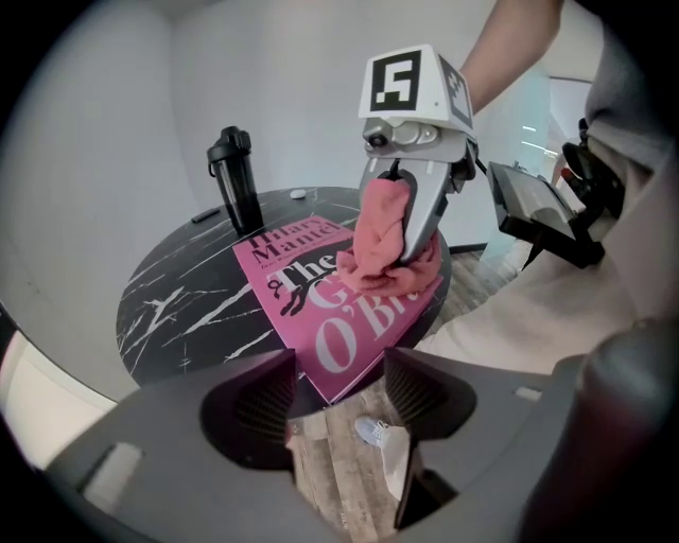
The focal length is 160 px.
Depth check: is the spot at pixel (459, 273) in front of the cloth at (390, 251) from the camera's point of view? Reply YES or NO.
NO.
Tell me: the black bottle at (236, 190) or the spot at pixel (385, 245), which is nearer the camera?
spot at pixel (385, 245)
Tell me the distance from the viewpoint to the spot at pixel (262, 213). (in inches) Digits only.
16.4
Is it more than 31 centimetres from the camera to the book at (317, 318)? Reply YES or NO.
NO.
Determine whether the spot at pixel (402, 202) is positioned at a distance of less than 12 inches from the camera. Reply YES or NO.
YES.
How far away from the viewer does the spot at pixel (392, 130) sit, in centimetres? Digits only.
11.1
